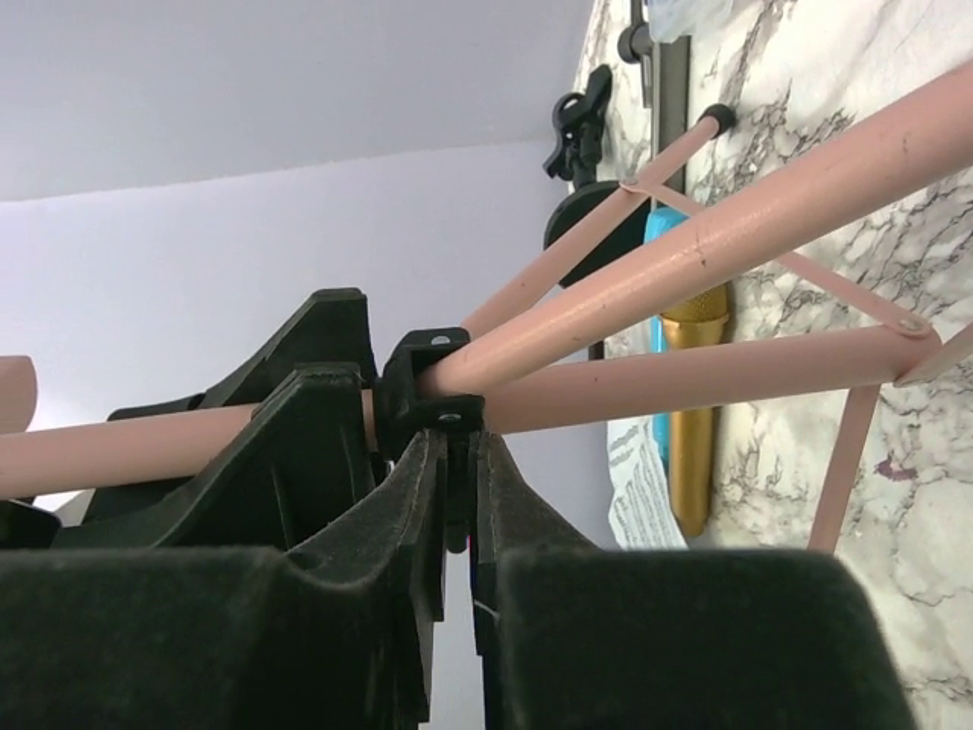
the rose-gold tube located at (917,140) sideways correction (metres; use signs: + is right): 0.068
